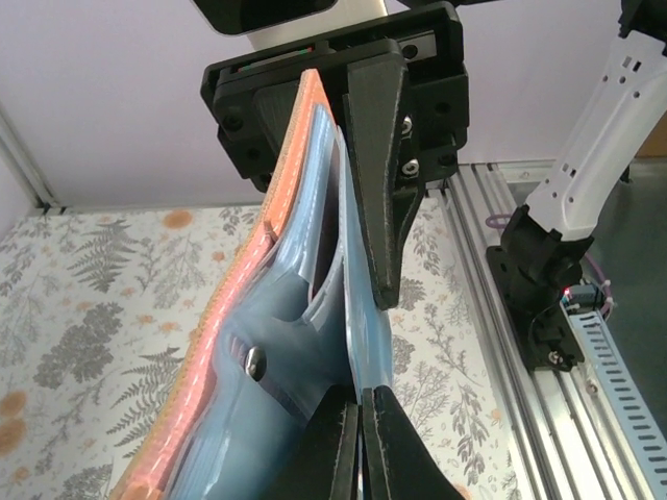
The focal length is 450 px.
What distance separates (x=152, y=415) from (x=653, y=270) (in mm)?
683

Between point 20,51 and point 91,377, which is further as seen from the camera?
point 20,51

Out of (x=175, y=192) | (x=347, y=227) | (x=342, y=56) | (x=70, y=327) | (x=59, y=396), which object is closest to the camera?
(x=347, y=227)

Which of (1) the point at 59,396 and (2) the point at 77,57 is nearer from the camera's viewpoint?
(1) the point at 59,396

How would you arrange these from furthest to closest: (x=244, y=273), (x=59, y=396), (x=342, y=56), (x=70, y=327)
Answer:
(x=70, y=327), (x=59, y=396), (x=342, y=56), (x=244, y=273)

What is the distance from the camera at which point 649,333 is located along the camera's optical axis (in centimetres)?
54.4

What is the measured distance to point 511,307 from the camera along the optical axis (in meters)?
0.576

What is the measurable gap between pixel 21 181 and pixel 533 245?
813mm

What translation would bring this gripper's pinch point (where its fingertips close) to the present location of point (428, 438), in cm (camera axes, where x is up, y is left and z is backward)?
(-16.7, -9.6, -38.3)

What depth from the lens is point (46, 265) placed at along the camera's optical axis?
0.687m

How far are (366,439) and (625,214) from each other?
2.566 ft

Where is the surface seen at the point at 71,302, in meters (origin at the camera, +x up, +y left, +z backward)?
(-0.072, 0.360, -0.633)

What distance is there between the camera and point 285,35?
0.176 meters

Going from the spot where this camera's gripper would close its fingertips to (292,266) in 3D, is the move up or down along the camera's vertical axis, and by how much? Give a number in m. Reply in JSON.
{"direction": "up", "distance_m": 0.031}

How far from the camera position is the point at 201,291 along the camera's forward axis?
637mm

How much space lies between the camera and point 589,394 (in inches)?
19.48

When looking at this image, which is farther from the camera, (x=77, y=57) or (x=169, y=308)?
(x=77, y=57)

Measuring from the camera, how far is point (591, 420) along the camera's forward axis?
18.70 inches

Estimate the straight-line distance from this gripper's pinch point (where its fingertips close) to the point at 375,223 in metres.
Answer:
0.060

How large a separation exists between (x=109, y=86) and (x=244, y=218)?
28.0 cm

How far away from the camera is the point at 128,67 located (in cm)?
67.5

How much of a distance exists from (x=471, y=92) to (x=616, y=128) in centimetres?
35.6

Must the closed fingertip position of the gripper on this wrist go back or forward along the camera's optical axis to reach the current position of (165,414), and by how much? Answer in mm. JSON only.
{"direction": "back", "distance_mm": 30}

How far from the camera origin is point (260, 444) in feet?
0.262

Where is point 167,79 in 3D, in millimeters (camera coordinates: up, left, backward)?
(258, 251, -689)

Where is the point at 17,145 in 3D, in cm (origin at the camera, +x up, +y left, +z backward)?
(17.0, 51.2, -74.6)
